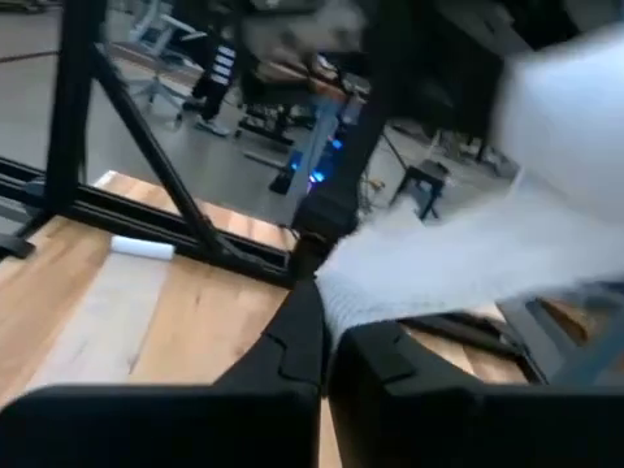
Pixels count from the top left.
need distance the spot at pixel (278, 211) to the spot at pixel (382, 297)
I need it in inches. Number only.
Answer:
92.4
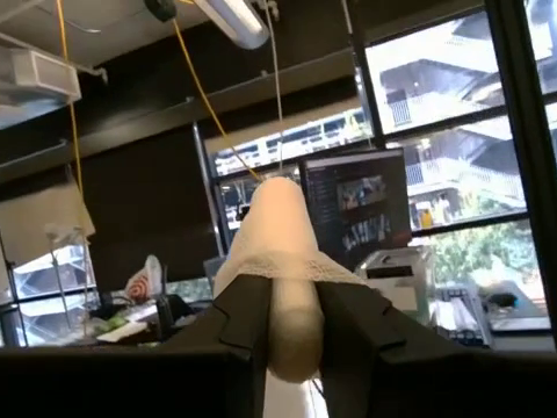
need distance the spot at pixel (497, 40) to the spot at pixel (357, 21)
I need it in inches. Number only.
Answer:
114.1
